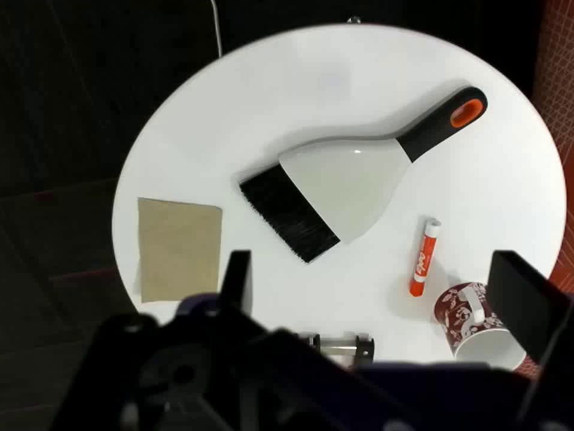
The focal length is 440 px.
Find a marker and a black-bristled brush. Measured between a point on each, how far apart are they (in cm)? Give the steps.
Marker: at (433, 228), depth: about 56.1 cm
Black-bristled brush: at (321, 195), depth: about 51.7 cm
Offset across the image: about 15.2 cm
Depth offset = 56.1 - 51.7 = 4.4 cm
Straight-line distance = sqrt(offset across the image^2 + depth offset^2) = sqrt(15.2^2 + 4.4^2) = 15.8 cm
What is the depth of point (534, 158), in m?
0.53
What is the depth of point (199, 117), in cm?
49.8
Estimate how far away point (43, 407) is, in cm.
188.2
